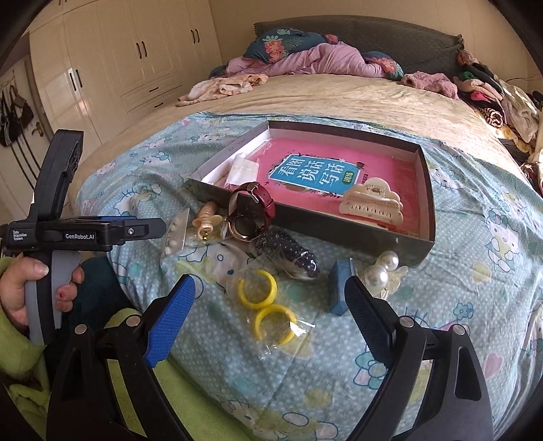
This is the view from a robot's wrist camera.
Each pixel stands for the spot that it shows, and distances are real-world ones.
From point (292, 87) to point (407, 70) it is 1.098 m.
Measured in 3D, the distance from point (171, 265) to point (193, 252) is 0.032 m.
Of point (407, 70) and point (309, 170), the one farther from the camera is point (407, 70).
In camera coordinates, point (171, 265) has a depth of 0.225 m.
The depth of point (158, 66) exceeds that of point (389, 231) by 1.399 m.
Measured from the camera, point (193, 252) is 0.239 m away.
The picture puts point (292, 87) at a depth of 0.838 m.
